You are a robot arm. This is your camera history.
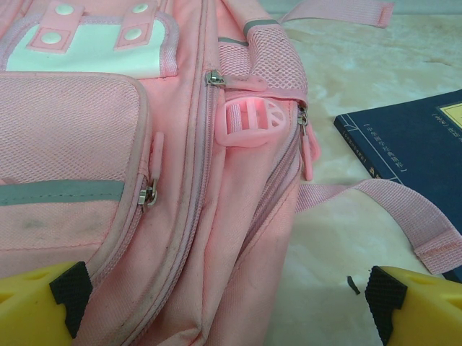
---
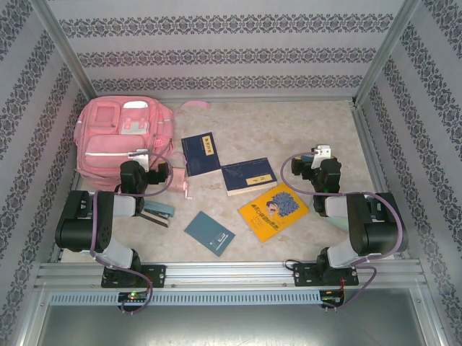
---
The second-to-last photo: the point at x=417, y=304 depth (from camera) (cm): 7.2
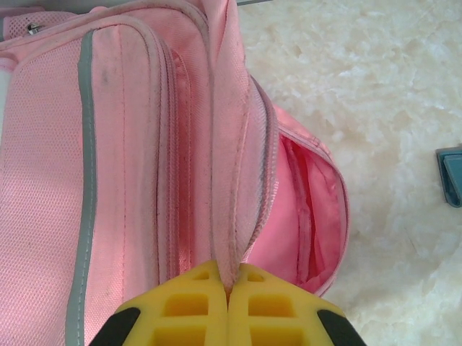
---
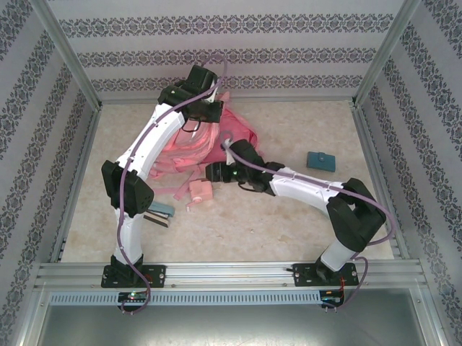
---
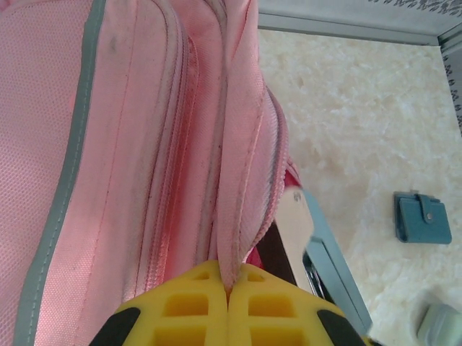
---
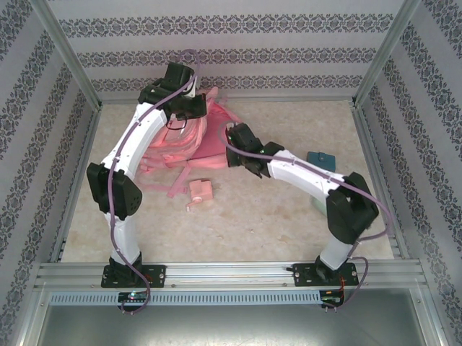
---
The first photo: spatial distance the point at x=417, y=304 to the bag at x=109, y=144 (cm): 13.4
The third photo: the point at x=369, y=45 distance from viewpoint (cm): 41.4
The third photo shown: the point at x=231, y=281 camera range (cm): 7.6
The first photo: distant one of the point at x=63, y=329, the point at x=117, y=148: point at x=117, y=148
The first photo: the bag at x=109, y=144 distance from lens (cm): 13.8
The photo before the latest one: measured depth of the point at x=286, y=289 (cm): 7.3
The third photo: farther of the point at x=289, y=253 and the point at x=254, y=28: point at x=254, y=28
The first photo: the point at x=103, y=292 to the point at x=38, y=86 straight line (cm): 12.5
